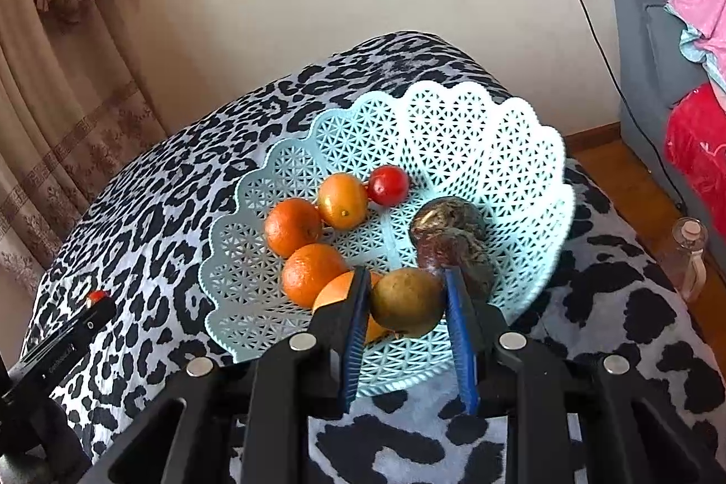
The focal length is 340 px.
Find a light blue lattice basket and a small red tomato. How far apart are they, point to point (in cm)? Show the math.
Light blue lattice basket: pixel (477, 149), depth: about 22.5 cm
Small red tomato: pixel (387, 185), depth: about 23.0 cm
Offset across the image: about 6.5 cm
Depth offset = 23.0 - 22.5 = 0.5 cm
Straight-line distance = sqrt(offset across the image^2 + depth offset^2) = sqrt(6.5^2 + 0.5^2) = 6.5 cm
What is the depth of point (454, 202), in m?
0.194
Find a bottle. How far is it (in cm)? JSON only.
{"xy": [679, 258], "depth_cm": 63.9}
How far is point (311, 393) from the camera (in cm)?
6.4
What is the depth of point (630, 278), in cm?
14.6
